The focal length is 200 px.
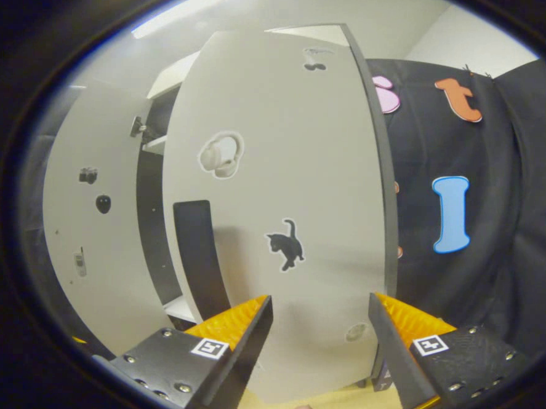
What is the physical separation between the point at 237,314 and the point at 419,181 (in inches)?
26.18

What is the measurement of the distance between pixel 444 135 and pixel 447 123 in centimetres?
6.8

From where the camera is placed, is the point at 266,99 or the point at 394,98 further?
the point at 394,98

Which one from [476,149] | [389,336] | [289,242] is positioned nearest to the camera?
[389,336]

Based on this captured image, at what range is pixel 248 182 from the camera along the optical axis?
0.204 metres

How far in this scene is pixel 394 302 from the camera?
0.101 metres

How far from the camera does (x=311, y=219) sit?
0.675 feet

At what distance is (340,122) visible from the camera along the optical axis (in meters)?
0.208

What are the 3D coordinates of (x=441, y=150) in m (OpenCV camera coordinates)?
(0.563, -0.231, 0.470)

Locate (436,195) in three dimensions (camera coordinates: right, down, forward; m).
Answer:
(0.534, -0.043, 0.485)

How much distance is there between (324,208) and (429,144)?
1.975ft

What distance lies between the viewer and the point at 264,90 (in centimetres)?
20.5

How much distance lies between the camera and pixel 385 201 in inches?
8.17

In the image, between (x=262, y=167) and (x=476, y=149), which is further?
(x=476, y=149)

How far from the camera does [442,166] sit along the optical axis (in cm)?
47.2

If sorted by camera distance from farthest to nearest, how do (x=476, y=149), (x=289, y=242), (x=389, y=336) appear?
(x=476, y=149)
(x=289, y=242)
(x=389, y=336)

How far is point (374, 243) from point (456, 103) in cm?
81.5

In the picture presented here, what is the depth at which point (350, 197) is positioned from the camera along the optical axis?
0.677 ft

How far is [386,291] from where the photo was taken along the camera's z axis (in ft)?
0.667

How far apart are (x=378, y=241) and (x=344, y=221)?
5.4 centimetres

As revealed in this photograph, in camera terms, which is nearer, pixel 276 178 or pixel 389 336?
pixel 389 336

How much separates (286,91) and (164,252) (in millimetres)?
484

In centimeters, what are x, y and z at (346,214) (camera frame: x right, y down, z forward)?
(8.1, 1.2, 20.6)
